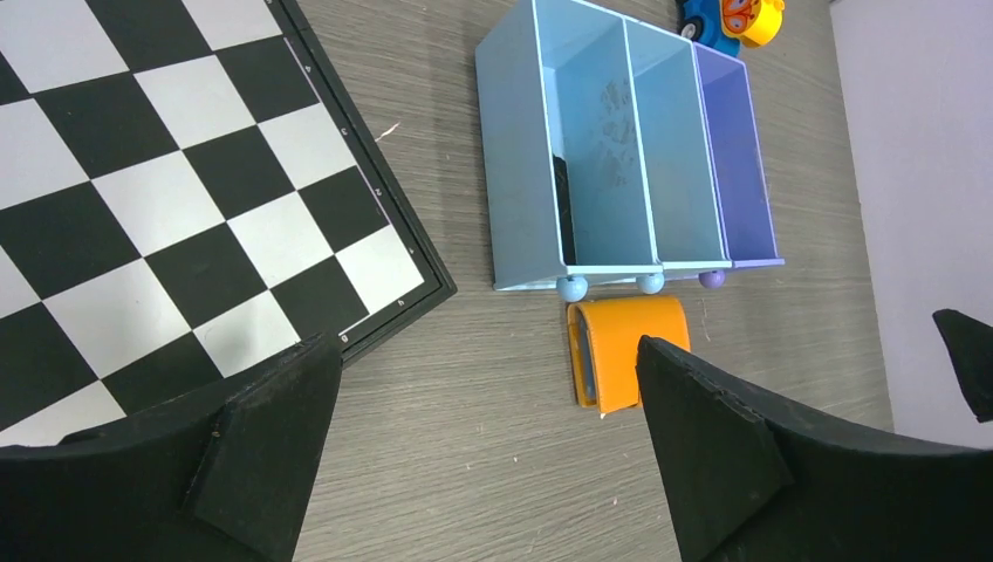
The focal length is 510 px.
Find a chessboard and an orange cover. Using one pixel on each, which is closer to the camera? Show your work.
Chessboard: pixel (212, 233), depth ≈ 22.2 cm
Orange cover: pixel (622, 319), depth ≈ 35.8 cm
Depths: 22.2 < 35.8
Answer: chessboard
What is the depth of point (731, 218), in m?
0.411
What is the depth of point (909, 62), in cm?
65.2
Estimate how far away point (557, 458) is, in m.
0.336
